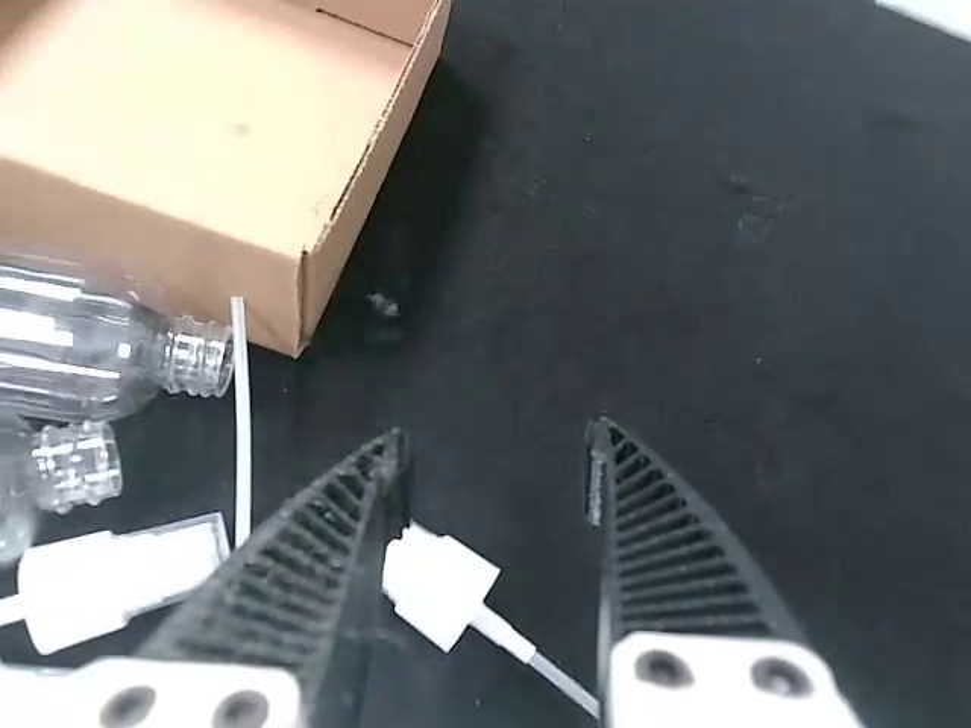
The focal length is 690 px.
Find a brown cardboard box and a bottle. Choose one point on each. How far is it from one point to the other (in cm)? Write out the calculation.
Brown cardboard box: pixel (204, 144), depth ≈ 22.2 cm
Bottle: pixel (85, 349), depth ≈ 15.6 cm
Gap in the image plane ≈ 6.6 cm
Depth gap = 22.2 − 15.6 = 6.6 cm
Total distance = √(gap in the image plane² + depth gap²) = √(6.6² + 6.6²) = 9.3 cm
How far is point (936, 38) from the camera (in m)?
0.342
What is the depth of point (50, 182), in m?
0.147
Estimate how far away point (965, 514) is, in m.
0.220
